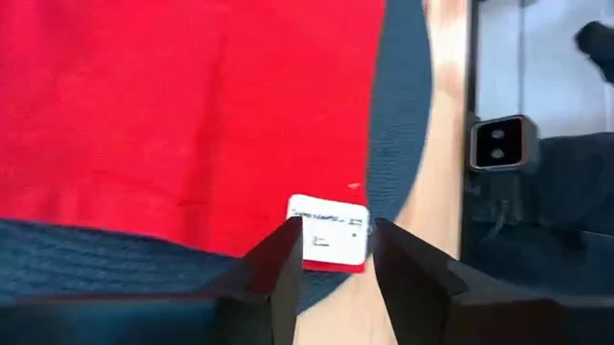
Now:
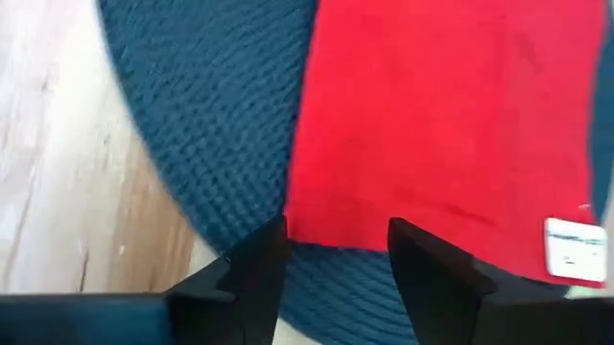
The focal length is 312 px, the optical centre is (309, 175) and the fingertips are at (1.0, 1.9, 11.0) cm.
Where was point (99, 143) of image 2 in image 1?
out of view
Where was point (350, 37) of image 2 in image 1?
out of view
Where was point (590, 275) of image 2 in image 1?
[346, 258]
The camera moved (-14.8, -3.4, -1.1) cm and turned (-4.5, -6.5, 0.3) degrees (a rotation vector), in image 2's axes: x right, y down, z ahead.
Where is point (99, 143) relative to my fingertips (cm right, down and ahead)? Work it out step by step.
In image 1: out of view, so can't triangulate
Depth by eye: about 9.3 cm
Right of the camera: about -6.4 cm
Down from the camera: about -1.0 cm
Offset = (right, down, depth) - fingertips = (-6.4, -1.0, 9.3) - (1.0, 1.9, 11.0) = (-7.4, -2.9, -1.7) cm
Between the fingers? no
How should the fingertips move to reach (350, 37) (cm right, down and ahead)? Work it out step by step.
In image 1: out of view, so can't triangulate
Depth by eye: about 13.3 cm
Right of the camera = (x - centre x) * depth / focal length = (350 - 309) * 13.3 / 312 = 1.7 cm
Down from the camera = (y - centre y) * depth / focal length = (37 - 175) * 13.3 / 312 = -5.9 cm
Offset = (right, down, depth) - fingertips = (1.7, -5.9, 13.3) - (1.0, 1.9, 11.0) = (0.7, -7.8, 2.3) cm
Between the fingers? no
